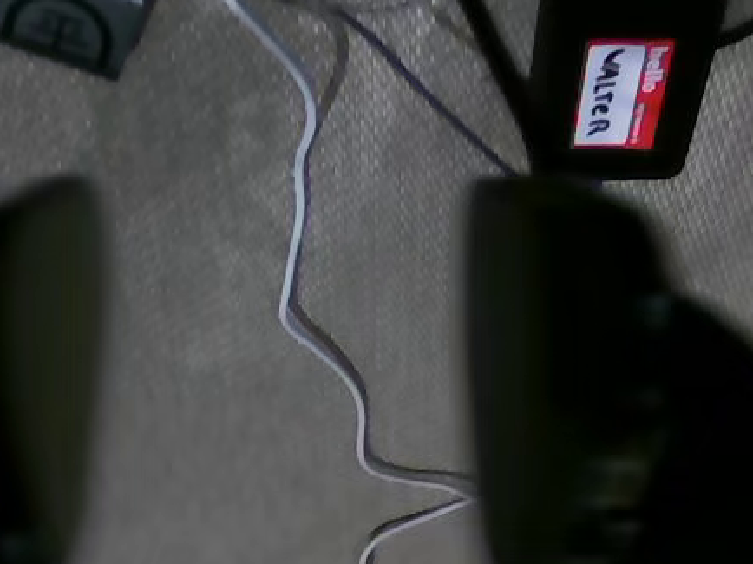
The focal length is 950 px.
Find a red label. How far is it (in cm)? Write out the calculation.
Location: (623, 77)
Opposite edges: (613, 149), (632, 38)
Apparent size = √((632 − 613)² + (149 − 38)²) = 113 px
Real size ≈ 6.8 cm
Distance = focal length × real size ÷ apparent size = 950 × 6.8 ÷ 113 = 57.2 cm
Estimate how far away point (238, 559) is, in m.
1.006
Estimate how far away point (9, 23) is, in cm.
59.2
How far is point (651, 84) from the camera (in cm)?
56.9
